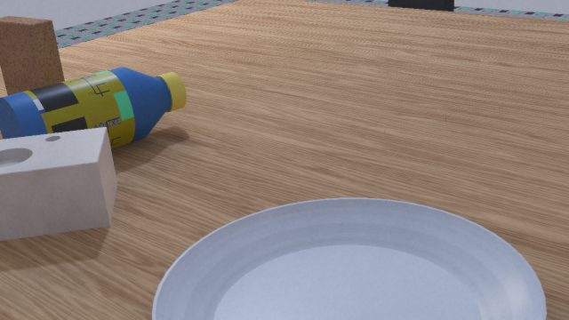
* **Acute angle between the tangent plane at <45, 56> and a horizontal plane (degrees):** 90
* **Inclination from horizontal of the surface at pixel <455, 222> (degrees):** 46
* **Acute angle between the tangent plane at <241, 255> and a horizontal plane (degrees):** 31
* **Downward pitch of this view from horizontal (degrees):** 23
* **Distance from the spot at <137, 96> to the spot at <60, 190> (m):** 0.127
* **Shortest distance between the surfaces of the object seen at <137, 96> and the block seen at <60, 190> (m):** 0.014
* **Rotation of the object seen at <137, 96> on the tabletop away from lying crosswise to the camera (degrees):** 40
